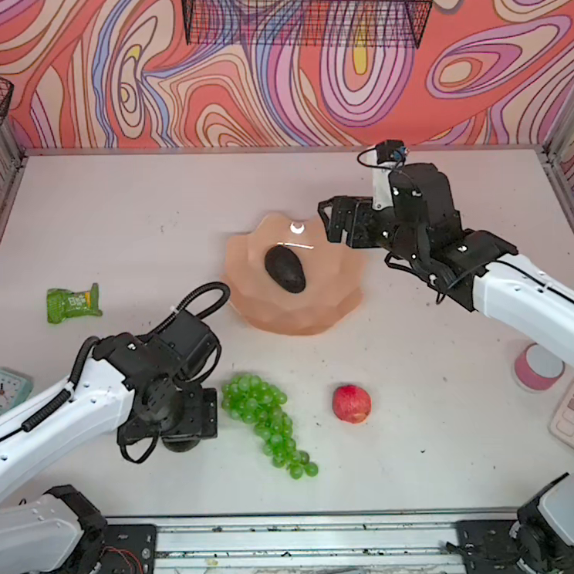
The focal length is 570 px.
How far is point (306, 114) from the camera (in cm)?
122.0
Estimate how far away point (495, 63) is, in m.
1.13
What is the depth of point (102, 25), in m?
1.05
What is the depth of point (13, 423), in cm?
48.2
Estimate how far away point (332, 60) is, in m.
1.12
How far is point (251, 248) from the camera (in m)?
1.04
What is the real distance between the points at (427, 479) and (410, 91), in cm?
73.0
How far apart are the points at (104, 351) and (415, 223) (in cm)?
36.8
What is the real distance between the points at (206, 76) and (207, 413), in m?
0.66
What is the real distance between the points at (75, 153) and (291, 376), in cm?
71.9
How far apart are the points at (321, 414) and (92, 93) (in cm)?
76.7
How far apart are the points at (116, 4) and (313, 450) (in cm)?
81.9
